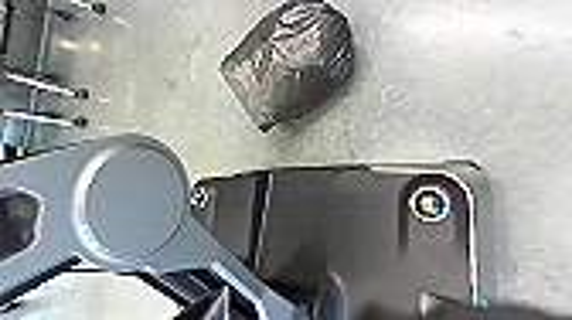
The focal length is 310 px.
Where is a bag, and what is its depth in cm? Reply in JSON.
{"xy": [294, 62], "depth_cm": 73.5}
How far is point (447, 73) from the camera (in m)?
0.723
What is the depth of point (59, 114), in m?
2.064
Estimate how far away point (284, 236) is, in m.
0.651
